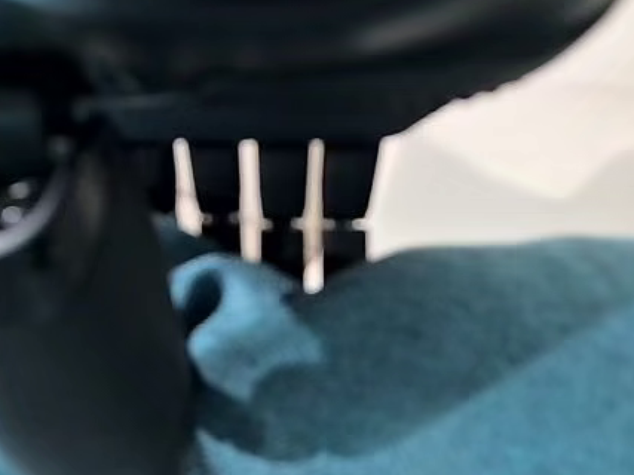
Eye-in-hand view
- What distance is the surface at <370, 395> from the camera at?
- The surface at <370, 395> sits about 3.7 inches away.
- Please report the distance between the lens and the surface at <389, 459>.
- 3.6 inches.
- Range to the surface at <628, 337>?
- 4.0 inches or so.
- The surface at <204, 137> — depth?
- 2.8 inches from the camera.
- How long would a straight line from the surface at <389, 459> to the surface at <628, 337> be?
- Straight line: 2.2 inches.
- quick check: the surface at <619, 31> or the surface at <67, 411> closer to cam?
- The surface at <67, 411> is closest.
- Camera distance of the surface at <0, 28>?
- Roughly 1.9 inches.
